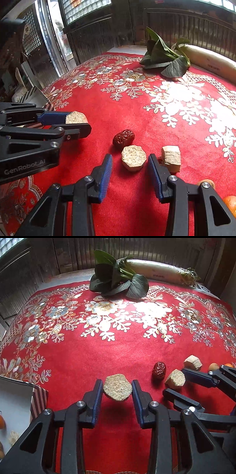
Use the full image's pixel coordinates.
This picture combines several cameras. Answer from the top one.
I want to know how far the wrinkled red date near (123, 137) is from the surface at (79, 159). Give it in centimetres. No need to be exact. Approximately 7cm.
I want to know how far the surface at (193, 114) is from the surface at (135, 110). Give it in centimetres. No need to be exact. Approximately 10cm.
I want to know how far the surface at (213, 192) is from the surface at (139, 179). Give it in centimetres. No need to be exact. Approximately 8cm.
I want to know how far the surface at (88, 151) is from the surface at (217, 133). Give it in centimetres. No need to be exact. Approximately 19cm.
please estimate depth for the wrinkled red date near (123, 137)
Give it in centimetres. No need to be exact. Roughly 13cm.
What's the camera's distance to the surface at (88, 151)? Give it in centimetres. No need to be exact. Estimated at 14cm.
